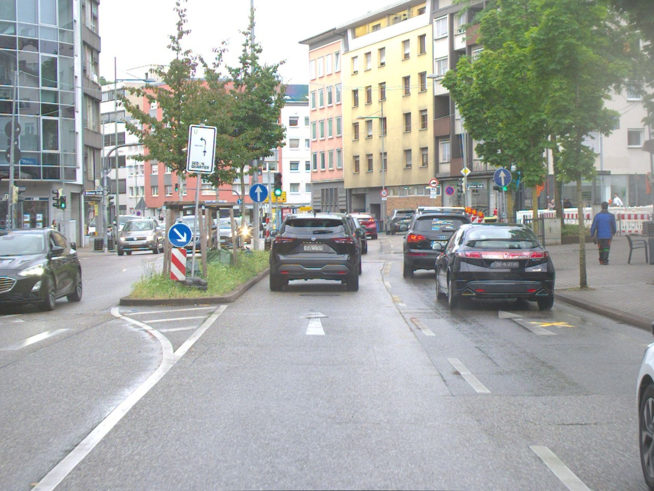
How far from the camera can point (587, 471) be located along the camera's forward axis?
846 centimetres

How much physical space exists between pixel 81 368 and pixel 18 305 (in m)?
10.5

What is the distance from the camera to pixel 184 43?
26072mm

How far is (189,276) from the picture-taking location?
2478 centimetres

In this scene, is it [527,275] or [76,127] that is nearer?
[527,275]

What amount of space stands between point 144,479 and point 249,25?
3261cm

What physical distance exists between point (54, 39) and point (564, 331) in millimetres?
52218

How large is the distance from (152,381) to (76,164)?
5130cm

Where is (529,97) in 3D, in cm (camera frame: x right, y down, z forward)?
(535, -389, 3702)

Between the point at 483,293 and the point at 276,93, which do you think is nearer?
the point at 483,293

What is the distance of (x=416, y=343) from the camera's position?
16916 mm

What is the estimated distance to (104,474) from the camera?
835 cm

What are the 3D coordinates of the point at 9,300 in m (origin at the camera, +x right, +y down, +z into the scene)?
(-5.45, 0.94, 24.09)

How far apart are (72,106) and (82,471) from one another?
61405 millimetres

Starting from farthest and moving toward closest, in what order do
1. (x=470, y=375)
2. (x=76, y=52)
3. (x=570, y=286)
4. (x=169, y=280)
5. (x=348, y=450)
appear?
(x=76, y=52) > (x=570, y=286) > (x=169, y=280) > (x=470, y=375) > (x=348, y=450)

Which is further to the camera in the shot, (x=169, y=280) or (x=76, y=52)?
(x=76, y=52)

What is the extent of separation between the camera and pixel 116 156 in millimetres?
69080

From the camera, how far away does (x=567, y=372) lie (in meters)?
13.9

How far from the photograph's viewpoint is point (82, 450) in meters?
9.13

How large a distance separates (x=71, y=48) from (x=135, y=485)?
6221 centimetres

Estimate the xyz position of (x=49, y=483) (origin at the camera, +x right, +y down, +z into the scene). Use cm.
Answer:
(-157, 133, 792)

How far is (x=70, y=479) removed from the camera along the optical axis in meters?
8.09

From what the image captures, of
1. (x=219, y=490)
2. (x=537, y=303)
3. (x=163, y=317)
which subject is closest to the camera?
(x=219, y=490)
